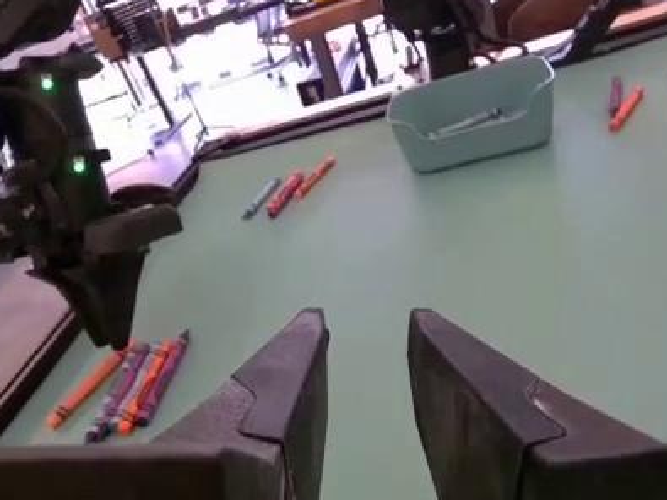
Q1. Where along the depth axis is the spot at pixel (520,260), counting from the camera in mm?
A1. 377 millimetres

Q2. Quick one: the spot at pixel (195,335) nearer the lens than the spot at pixel (480,0)? (yes/no)
A2. yes

Q3. depth of the spot at pixel (625,119)
Answer in mm.
A3. 496 millimetres

Q4. Is the spot at pixel (576,266) out past 600 millimetres from the camera? (yes/no)
A4. no

Q5. What is the distance between the camera and the spot at pixel (412,149) in mm?
A5. 518 millimetres

